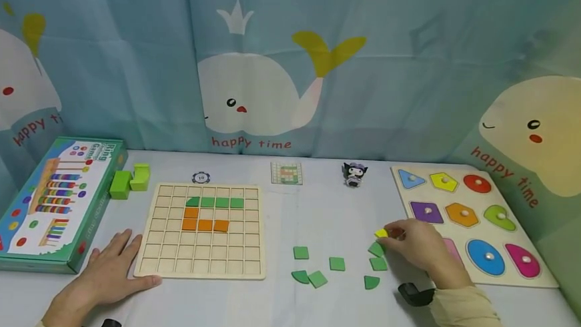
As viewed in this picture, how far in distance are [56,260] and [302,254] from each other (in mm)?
409

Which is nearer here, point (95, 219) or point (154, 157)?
point (95, 219)

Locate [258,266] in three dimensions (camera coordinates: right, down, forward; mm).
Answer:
(-57, 200, 543)

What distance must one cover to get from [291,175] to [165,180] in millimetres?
276

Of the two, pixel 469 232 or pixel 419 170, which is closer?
pixel 469 232

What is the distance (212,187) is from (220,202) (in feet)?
0.156

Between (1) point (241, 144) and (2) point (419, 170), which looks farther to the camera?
(2) point (419, 170)

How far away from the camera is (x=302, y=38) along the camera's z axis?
1.715 feet

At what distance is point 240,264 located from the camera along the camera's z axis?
53.9cm

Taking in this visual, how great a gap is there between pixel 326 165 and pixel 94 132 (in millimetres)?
532

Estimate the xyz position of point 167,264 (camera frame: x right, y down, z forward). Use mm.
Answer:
(-211, 193, 513)

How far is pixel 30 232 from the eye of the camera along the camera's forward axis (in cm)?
46.0

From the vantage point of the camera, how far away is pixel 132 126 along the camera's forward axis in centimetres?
64.0

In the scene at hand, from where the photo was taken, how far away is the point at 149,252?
521 millimetres

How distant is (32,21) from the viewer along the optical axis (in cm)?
47.2

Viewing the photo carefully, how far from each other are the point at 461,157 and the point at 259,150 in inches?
19.07

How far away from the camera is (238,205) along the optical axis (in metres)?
0.627

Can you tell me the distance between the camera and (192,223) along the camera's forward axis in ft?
1.900

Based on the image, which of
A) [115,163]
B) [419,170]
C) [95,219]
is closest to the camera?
[95,219]

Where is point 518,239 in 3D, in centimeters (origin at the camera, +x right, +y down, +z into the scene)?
(43.8, 16.8, 68.2)

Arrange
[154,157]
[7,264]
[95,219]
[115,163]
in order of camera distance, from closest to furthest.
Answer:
[7,264] → [95,219] → [115,163] → [154,157]

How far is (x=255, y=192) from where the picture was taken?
26.12 inches

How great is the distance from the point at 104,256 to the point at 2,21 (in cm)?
53.8
